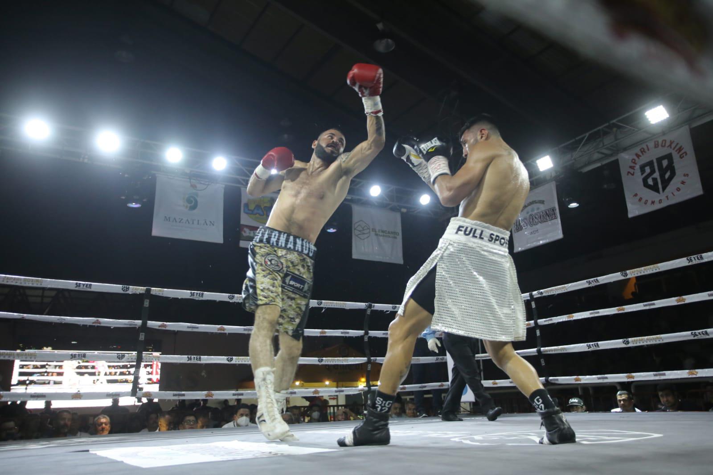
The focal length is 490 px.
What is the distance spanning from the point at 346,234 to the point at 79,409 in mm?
5836

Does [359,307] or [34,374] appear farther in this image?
[34,374]

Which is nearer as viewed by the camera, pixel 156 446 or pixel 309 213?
pixel 156 446

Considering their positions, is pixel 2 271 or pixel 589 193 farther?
pixel 589 193

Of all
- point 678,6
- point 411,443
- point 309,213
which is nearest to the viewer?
point 678,6

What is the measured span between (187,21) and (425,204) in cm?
490

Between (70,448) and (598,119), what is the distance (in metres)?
7.67

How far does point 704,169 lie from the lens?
856cm

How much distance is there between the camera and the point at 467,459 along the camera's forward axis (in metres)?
1.28

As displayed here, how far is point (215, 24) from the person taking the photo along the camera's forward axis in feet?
24.4

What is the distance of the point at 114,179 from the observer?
311 inches

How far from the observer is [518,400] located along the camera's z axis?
8.48 metres

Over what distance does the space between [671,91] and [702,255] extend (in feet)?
12.3

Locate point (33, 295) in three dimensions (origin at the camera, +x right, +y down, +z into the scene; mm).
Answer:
(-6259, 1126, 9570)

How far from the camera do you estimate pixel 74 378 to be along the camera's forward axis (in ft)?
28.1

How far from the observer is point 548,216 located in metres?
7.29

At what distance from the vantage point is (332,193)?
2.63 metres

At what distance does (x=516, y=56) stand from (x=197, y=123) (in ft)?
16.1

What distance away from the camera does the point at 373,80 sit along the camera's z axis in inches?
89.3

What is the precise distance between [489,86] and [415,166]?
538cm

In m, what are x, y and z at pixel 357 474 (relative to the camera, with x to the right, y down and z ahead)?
(0.00, 0.52, 1.09)

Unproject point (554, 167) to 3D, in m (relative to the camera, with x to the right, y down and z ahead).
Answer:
(3.01, -1.06, 7.53)

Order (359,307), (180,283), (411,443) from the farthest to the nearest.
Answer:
(180,283)
(359,307)
(411,443)
